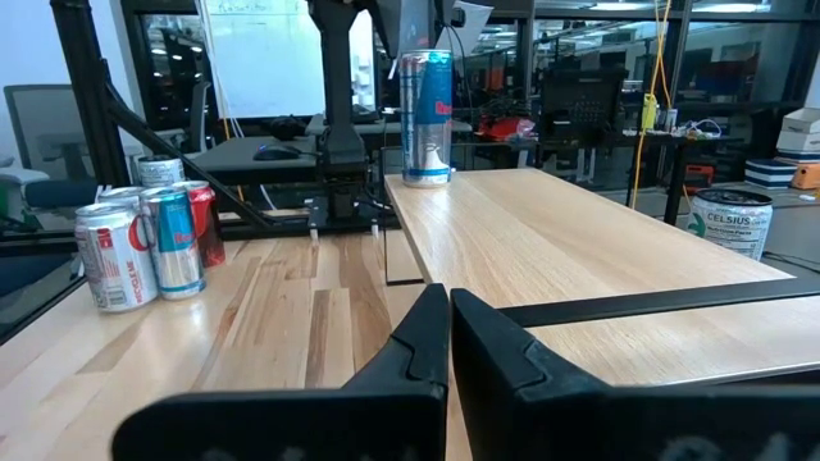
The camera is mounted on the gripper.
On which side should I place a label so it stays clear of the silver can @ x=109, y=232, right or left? right
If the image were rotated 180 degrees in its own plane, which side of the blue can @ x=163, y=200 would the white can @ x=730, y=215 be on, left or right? left
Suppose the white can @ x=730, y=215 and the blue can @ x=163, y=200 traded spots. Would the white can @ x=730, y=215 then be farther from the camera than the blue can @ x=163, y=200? yes
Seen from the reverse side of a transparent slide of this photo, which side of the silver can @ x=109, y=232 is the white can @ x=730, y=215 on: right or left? left
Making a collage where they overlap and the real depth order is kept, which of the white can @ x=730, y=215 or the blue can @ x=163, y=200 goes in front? the white can
